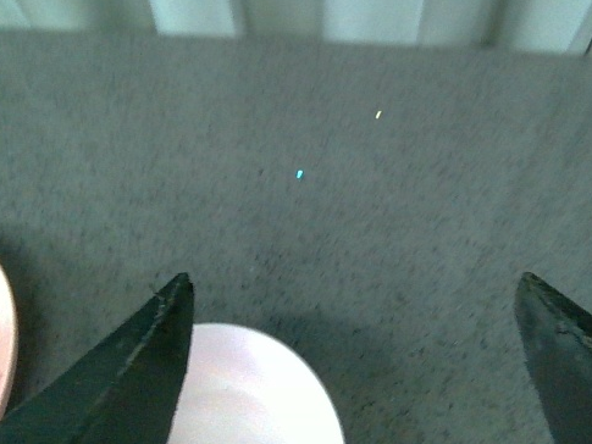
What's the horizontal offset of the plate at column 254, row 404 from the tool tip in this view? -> left by 39 mm
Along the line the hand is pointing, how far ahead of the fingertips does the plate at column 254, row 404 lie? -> roughly 81 mm
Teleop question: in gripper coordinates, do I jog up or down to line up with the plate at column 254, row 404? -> down
